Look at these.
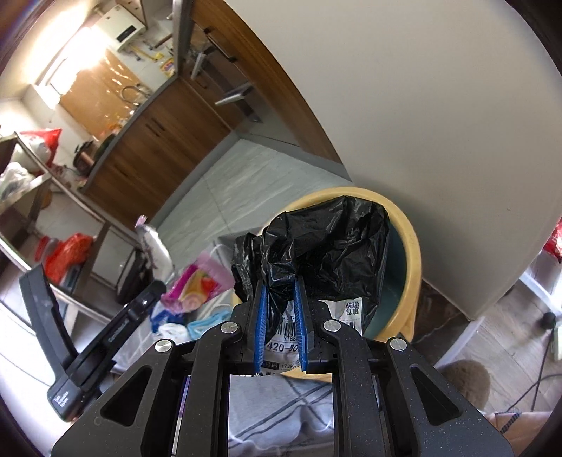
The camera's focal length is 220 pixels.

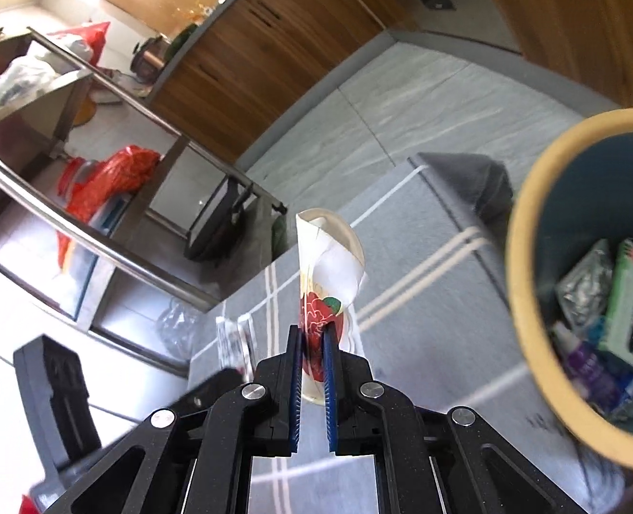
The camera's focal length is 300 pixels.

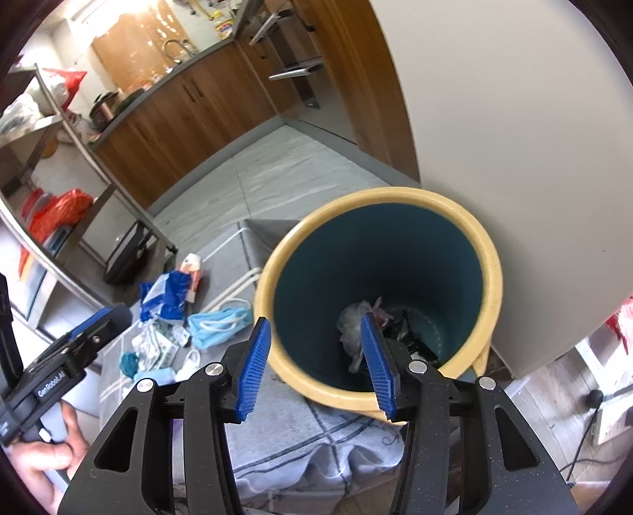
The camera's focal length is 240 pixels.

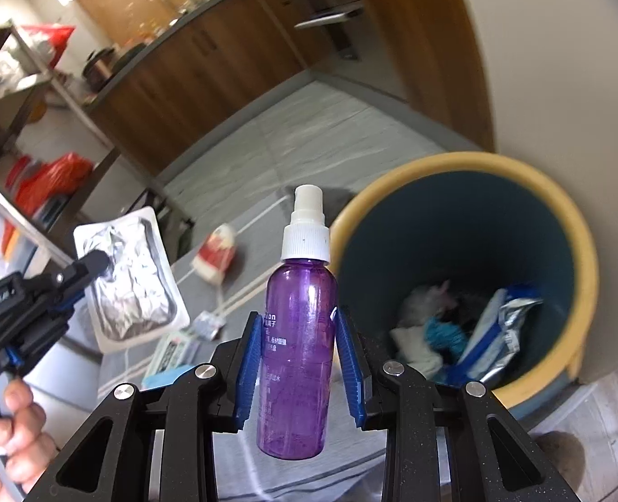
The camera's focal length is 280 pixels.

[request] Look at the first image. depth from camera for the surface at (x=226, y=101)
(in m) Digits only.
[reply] 0.784
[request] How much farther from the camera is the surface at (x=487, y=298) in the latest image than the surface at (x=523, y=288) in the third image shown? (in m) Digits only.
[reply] 0.173
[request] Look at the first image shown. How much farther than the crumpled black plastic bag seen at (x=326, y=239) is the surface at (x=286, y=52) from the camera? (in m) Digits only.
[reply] 0.046
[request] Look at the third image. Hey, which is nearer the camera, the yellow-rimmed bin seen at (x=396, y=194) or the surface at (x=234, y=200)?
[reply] yellow-rimmed bin seen at (x=396, y=194)
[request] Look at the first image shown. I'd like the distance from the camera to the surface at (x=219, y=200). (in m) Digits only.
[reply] 1.183
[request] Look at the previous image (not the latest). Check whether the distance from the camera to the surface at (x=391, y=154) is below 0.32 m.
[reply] No
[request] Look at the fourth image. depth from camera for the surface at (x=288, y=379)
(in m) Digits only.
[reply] 0.103
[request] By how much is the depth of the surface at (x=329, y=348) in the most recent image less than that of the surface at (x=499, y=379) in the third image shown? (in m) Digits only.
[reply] 0.191
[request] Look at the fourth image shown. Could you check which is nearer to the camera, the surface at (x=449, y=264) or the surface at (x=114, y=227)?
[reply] surface at (x=114, y=227)
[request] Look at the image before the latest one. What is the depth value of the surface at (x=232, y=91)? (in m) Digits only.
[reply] 1.228
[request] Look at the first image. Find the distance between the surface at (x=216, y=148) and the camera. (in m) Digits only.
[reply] 1.592
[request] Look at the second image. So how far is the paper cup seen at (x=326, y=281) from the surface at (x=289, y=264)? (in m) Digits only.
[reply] 0.301
